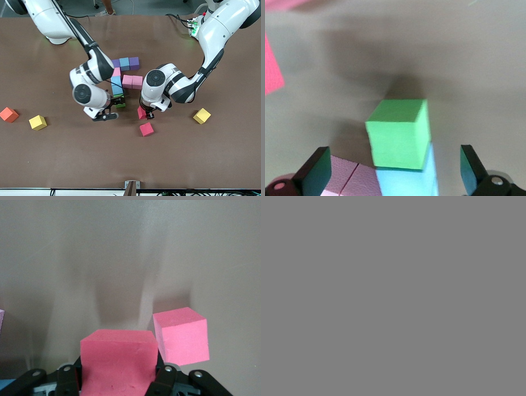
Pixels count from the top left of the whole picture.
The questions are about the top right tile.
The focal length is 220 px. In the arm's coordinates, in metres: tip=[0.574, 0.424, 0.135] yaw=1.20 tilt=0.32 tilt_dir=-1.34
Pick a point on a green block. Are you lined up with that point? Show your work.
Green block: pixel (398, 132)
Where the gripper would land: (427, 87)
Offset right in the picture: about -0.020 m
Offset up in the picture: about -0.030 m
Picture right, in the arm's axes = (cos(yaw), sin(yaw)) = (cos(1.20), sin(1.20)) = (0.362, 0.932)
Picture up, in the arm's axes = (-sin(yaw), cos(yaw)) = (-0.932, 0.362)
Move = offset right * picture right + offset up * picture up = -0.020 * (0.362, 0.932) + (-0.030) * (-0.932, 0.362) = (0.021, -0.029) m
Target = tip + move = (0.574, 0.424) + (0.021, -0.029) = (0.595, 0.395) m
Distance to move = sqrt(0.021^2 + (-0.029)^2) = 0.036 m
Lined up (within 0.02 m)? 0.036 >= 0.02, so no
